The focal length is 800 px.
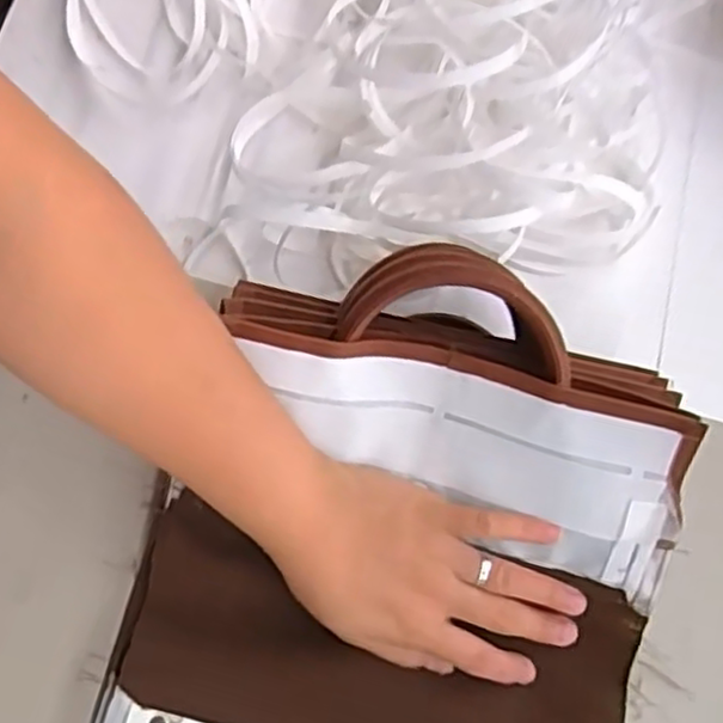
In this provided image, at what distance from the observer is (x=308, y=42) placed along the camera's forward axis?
1.682ft

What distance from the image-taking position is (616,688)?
0.411 meters

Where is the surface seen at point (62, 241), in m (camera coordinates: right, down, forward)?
(-0.101, -0.041, 0.263)

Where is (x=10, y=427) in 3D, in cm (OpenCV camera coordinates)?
(-20.3, 3.6, 45.7)

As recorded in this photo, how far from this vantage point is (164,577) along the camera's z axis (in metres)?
0.406

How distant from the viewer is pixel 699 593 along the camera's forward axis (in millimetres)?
441

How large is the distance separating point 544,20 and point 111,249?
12.88 inches

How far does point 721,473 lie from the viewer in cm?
44.6

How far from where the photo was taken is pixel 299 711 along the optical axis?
39.6 cm

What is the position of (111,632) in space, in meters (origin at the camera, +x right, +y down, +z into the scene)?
(-0.134, 0.143, 0.430)

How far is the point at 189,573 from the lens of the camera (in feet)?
1.332

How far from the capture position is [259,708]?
39.7 cm

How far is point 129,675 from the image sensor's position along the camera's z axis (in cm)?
39.9
